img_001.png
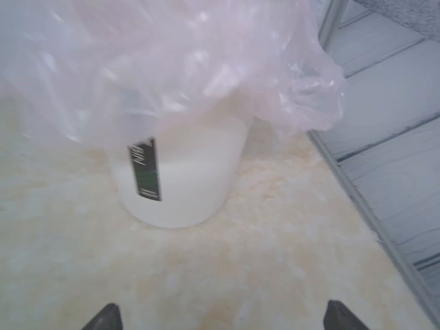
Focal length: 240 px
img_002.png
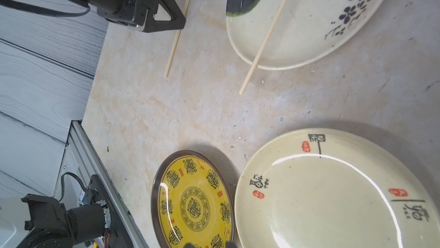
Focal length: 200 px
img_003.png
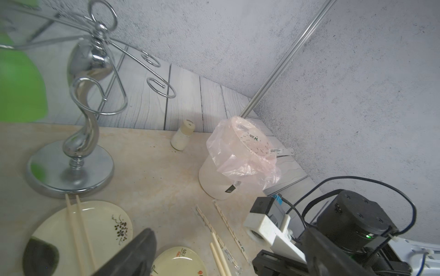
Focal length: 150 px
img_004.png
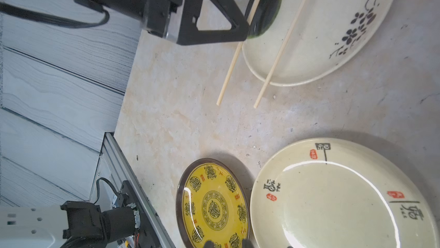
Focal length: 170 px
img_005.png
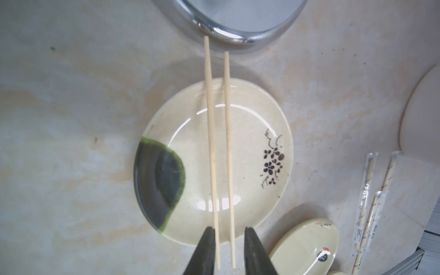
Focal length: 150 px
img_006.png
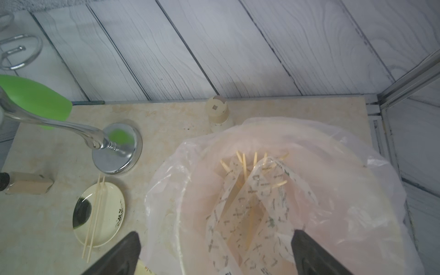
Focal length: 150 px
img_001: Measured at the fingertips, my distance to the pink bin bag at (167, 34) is 11.0 centimetres.
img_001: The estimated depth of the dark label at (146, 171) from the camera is 20.9 centimetres.
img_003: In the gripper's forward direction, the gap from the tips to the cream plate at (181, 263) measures 14.8 centimetres.
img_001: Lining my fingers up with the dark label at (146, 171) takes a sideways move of 6.9 centimetres to the left.
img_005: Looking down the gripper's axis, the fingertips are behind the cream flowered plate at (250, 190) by 7.2 centimetres.
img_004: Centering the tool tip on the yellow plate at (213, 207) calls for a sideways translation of 2.4 centimetres to the left.
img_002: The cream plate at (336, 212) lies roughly 13.2 centimetres from the fingertips.
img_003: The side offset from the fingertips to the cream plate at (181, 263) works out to 10.6 centimetres to the left.
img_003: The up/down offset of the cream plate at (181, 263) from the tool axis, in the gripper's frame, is 31.0 centimetres down.
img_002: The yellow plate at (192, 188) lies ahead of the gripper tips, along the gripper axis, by 15.0 centimetres.
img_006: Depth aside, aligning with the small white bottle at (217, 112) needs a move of 0.4 centimetres to the left and 0.1 centimetres up.
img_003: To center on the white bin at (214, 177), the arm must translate left.
